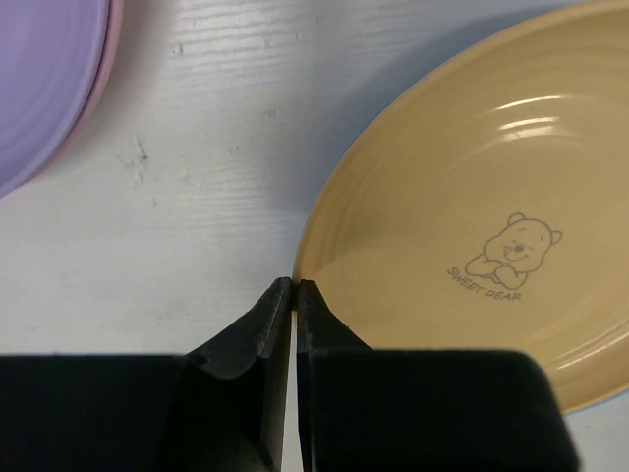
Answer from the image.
camera to the surface at (301,213) distance pls
Roughly is fine. Write numbers in words. -> one hundred seventy-six millimetres
Give me the difference in range between the surface at (435,269) and the surface at (428,76), the first being farther. Roughly is fine. Write numbers in words. -> forty-four millimetres
Please tell me the depth of the surface at (144,95) as seen from the camera. Roughly is fine. Write numbers in words. -> one hundred fifty-one millimetres
